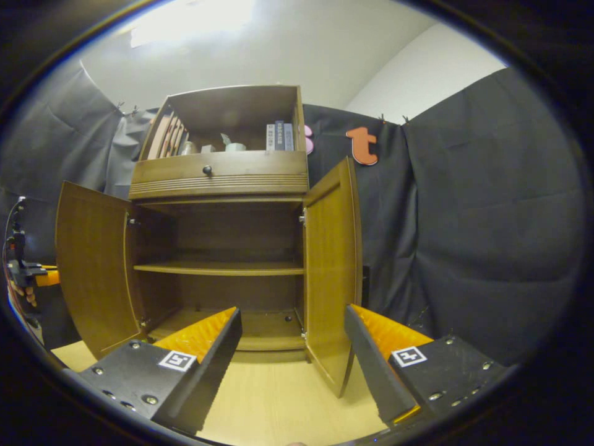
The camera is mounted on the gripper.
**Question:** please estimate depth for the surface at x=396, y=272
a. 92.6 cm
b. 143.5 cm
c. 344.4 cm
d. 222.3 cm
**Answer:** a.

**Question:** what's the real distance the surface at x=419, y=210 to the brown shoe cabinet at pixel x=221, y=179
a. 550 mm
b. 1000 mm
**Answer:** b.

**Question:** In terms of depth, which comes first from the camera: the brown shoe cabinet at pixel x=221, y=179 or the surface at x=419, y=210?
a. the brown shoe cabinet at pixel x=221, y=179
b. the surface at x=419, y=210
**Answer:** a.

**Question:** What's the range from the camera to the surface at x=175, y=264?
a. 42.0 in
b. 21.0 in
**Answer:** b.

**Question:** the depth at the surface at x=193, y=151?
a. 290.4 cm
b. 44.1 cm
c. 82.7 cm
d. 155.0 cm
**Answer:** c.

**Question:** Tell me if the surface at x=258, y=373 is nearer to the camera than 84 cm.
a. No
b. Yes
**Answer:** b.

